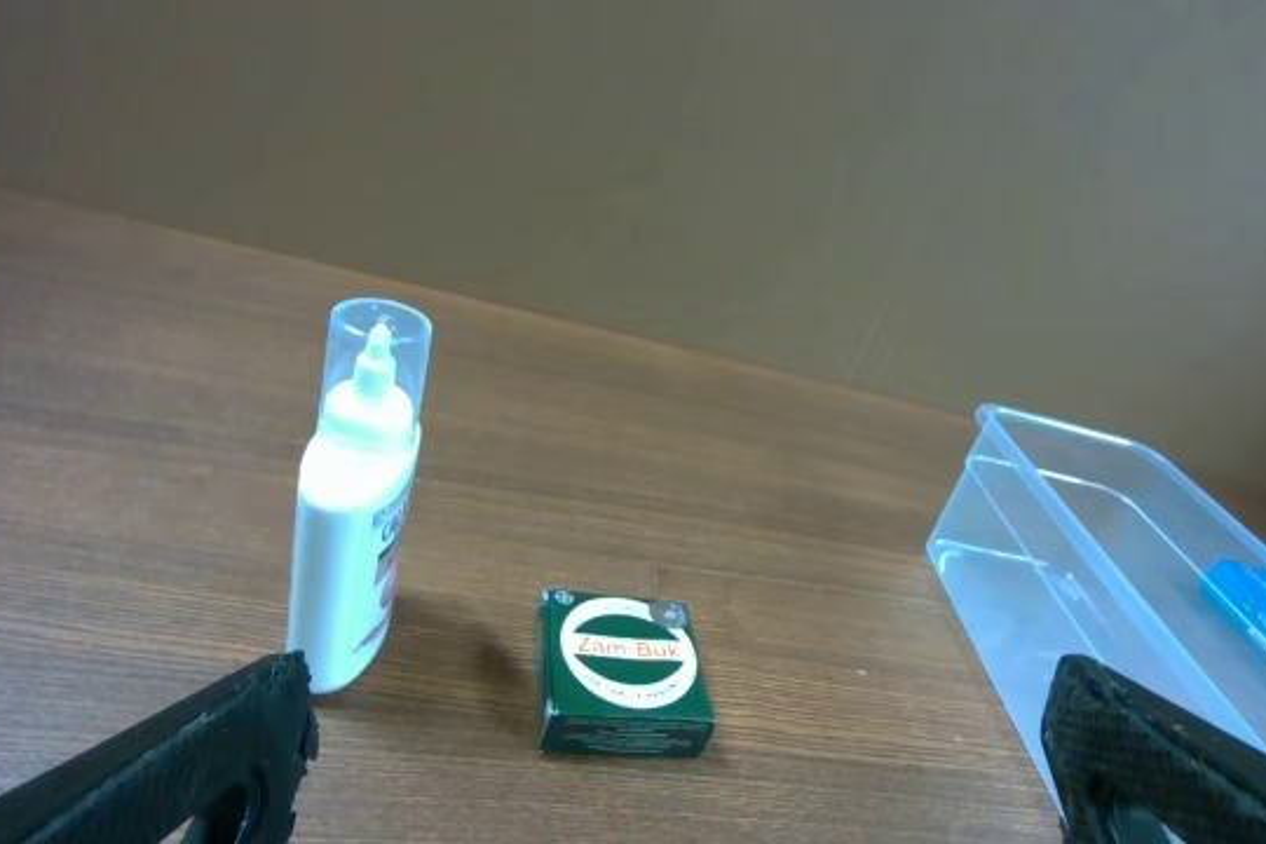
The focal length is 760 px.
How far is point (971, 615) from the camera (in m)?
0.420
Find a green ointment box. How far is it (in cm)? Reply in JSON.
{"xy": [627, 706], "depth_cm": 27.8}
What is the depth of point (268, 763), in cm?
8.5
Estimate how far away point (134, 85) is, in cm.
51.1
